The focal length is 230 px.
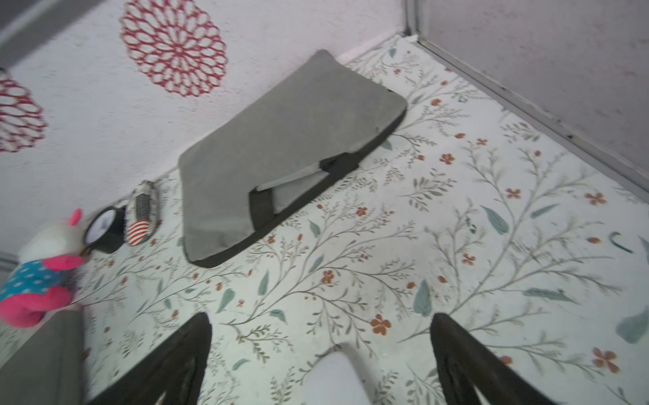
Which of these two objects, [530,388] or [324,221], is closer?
[530,388]

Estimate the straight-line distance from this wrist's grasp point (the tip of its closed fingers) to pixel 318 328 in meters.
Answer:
0.179

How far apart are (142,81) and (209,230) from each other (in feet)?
1.136

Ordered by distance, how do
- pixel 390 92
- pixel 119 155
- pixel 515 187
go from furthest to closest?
pixel 119 155 → pixel 390 92 → pixel 515 187

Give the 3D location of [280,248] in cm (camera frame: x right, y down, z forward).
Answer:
(-5.9, 6.5, 32.5)

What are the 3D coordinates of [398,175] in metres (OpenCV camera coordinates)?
(0.105, -0.031, 0.312)

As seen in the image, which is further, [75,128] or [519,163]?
[75,128]

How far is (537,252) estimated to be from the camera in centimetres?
21.4

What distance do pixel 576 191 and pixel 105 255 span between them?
0.760m

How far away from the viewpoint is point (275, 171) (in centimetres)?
36.1

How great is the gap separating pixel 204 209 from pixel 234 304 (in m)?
0.159

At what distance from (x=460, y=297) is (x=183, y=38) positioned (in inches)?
23.05

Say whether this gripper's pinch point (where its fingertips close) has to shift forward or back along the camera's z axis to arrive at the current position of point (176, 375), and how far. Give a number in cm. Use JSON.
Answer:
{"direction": "back", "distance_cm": 2.0}

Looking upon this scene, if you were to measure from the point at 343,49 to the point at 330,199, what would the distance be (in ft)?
1.236

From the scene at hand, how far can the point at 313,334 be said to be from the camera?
0.252 metres

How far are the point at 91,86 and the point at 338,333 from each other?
605mm

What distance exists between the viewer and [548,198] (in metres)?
0.232

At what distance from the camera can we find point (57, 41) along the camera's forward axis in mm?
384

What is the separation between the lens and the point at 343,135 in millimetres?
345

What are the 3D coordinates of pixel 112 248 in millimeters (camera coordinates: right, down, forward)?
(-429, 93, 465)

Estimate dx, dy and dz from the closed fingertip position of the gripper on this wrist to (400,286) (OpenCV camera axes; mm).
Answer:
(84, 36, 149)

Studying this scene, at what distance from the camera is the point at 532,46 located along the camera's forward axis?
0.309 m

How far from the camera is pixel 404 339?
21.9cm

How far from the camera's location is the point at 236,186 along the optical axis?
0.378 metres

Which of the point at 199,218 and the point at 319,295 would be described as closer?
the point at 319,295

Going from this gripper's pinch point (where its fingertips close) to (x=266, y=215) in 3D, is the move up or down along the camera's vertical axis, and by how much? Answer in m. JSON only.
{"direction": "up", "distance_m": 0.030}

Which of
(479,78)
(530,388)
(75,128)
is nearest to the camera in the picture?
(530,388)
